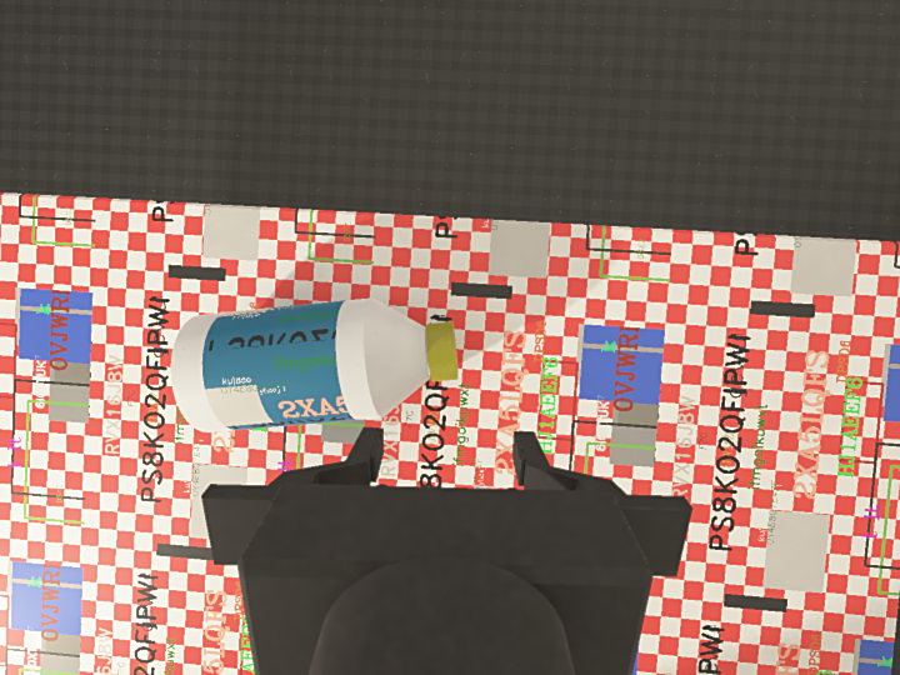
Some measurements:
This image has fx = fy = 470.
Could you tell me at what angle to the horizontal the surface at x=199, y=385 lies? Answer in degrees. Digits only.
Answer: 7
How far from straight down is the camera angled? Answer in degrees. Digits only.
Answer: 3
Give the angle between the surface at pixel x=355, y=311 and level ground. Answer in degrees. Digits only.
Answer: 52
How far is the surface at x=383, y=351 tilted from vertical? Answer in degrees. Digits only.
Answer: 54
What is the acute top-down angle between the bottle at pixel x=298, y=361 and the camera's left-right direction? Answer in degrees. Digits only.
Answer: 5
